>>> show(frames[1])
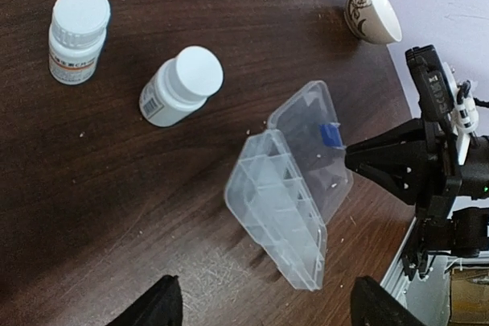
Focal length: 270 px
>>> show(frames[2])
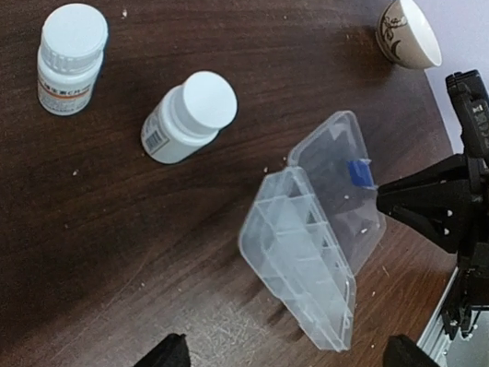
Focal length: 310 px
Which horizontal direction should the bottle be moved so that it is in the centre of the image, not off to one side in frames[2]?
right
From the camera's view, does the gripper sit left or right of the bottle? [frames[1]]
right
